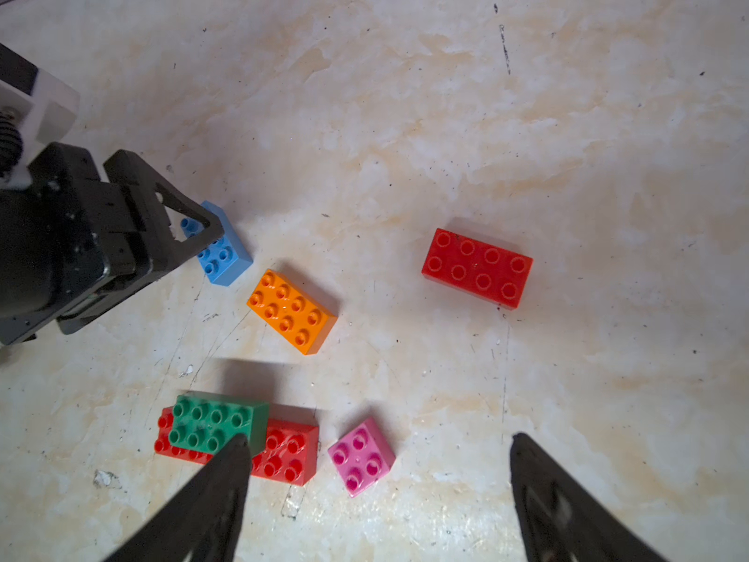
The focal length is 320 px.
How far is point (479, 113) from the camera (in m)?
0.25
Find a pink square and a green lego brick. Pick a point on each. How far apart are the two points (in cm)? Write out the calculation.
Pink square: at (363, 457), depth ~ 20.8 cm
Green lego brick: at (209, 416), depth ~ 22.1 cm
Difference across the image ~ 11.0 cm
Depth difference = 22.1 - 20.8 = 1.3 cm
Straight-line distance = sqrt(difference across the image**2 + depth difference**2) = sqrt(11.0**2 + 1.3**2) = 11.1 cm
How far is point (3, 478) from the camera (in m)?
0.31
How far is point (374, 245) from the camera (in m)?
0.25
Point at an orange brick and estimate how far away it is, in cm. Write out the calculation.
Position in the image: (294, 314)
Edge pixels: (256, 287), (324, 339)
Apparent span = sqrt((324 - 256)**2 + (339 - 287)**2) = 86 px
True span ~ 6.9 cm
Distance from the camera = focal length * true span / apparent span = 320 * 6.9 / 86 = 25.7 cm
